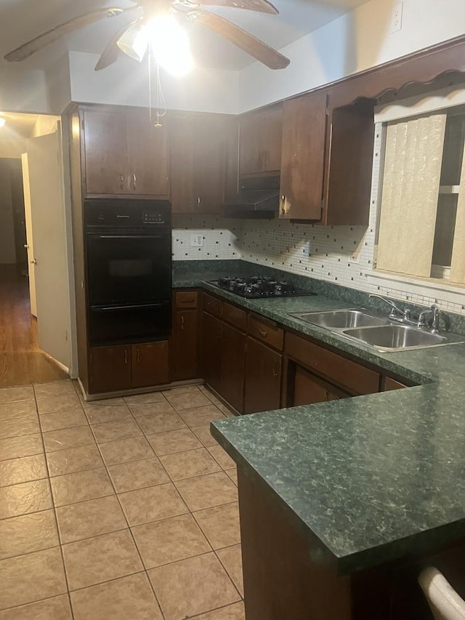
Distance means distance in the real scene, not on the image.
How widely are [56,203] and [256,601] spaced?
3653 millimetres

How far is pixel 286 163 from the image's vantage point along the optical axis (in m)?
3.15

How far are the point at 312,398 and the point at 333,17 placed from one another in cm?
206

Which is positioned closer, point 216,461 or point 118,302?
point 216,461

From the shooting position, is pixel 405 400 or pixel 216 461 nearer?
pixel 405 400

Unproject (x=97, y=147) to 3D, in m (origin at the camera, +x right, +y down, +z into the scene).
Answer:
(-0.97, -1.17, 3.53)

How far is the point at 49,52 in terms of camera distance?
3359mm

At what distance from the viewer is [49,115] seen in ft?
13.9

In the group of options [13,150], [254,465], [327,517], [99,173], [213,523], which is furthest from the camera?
[13,150]

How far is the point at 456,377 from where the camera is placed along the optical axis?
1.86 meters

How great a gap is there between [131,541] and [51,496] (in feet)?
1.97

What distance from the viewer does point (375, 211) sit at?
2.88 metres

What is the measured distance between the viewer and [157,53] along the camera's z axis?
6.84 ft

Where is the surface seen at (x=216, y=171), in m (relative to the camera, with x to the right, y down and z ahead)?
(-0.14, -1.14, 4.09)

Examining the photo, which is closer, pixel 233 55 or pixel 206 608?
pixel 206 608

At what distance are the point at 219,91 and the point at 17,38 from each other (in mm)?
1441

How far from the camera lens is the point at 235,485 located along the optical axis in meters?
2.78

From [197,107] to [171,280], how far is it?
1348mm

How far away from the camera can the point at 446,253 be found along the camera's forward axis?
8.42 feet

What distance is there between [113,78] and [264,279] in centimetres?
184

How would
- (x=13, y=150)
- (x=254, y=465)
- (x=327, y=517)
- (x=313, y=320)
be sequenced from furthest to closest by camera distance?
(x=13, y=150), (x=313, y=320), (x=254, y=465), (x=327, y=517)

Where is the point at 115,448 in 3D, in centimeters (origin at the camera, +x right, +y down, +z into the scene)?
(-75, 89, 317)

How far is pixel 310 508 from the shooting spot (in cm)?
103
